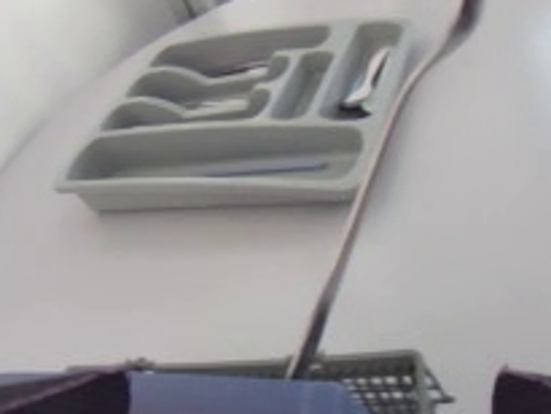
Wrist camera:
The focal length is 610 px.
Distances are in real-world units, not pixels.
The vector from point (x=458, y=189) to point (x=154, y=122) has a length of 395 millimetres.
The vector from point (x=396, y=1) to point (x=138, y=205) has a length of 440 millimetres.
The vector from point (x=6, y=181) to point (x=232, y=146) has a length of 429 millimetres.
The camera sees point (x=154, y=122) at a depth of 735 millimetres.
